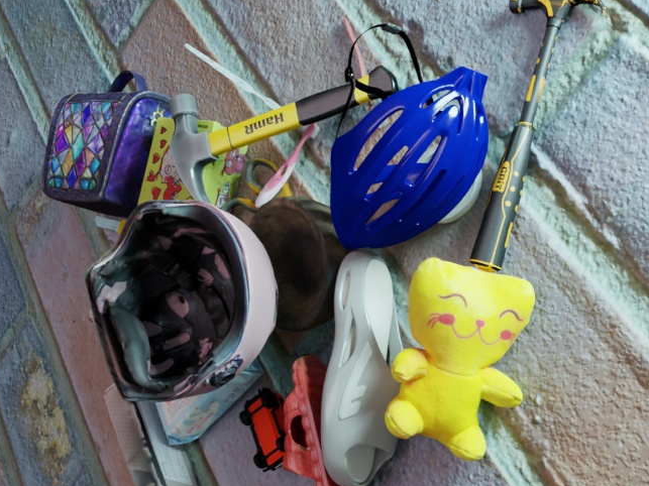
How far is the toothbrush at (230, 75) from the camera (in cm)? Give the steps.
Opposite edges: (184, 44), (276, 108)
True span parallel to the image plane ≈ 14.8 cm
Apparent span = √((276 − 184)² + (108 − 44)²) = 112 px
Focal length ≈ 930 px
Distance = focal length × true span / apparent span = 930 × 14.8 / 112 = 122.9 cm
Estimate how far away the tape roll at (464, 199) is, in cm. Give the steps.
Opposite edges: (424, 154), (453, 222)
True span parallel to the image plane ≈ 8.4 cm
Apparent span = √((453 − 424)² + (222 − 154)²) = 74 px
Distance = focal length × true span / apparent span = 930 × 8.4 / 74 = 105.6 cm
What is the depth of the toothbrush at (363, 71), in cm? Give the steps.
Opposite edges: (363, 31), (338, 135)
True span parallel to the image plane ≈ 13.6 cm
Apparent span = √((363 − 338)² + (135 − 31)²) = 107 px
Distance = focal length × true span / apparent span = 930 × 13.6 / 107 = 118.2 cm
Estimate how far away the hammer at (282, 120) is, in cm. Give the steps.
Opposite edges: (174, 120), (397, 89)
True span parallel to the image plane ≈ 28.8 cm
Apparent span = √((397 − 174)² + (120 − 89)²) = 225 px
Distance = focal length × true span / apparent span = 930 × 28.8 / 225 = 119.0 cm
